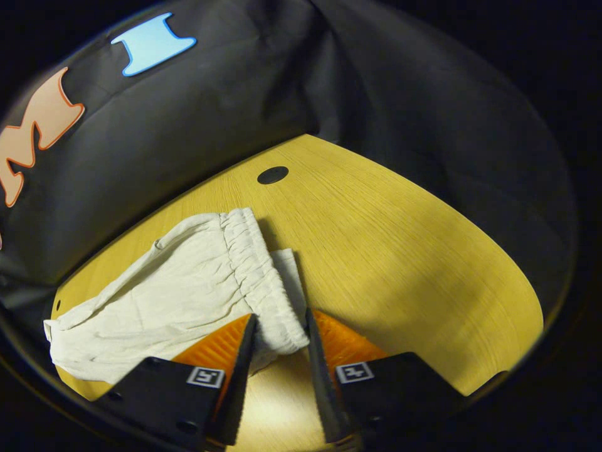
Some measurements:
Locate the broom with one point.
I don't see any broom in this image.
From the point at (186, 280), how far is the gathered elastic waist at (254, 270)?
8.5 cm
